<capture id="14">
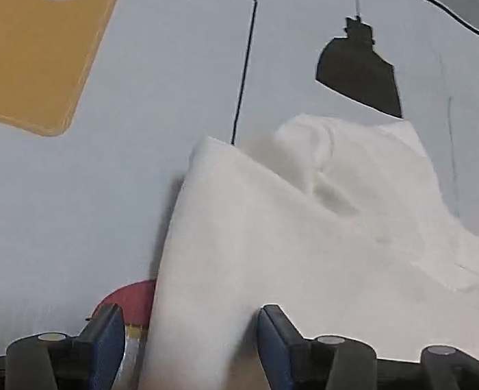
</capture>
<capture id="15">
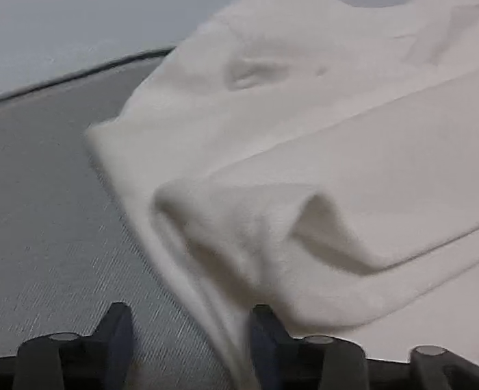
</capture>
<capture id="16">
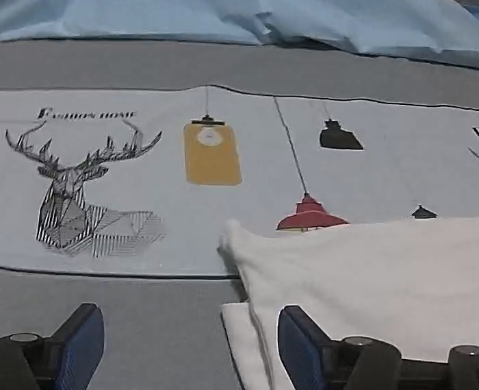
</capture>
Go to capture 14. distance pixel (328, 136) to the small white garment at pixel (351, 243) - 44 millimetres.
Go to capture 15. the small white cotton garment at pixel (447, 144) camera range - 220 millimetres.
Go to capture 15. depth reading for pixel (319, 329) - 183 millimetres.
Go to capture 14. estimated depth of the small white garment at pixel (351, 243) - 195 millimetres.
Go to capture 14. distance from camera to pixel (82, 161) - 194 millimetres.
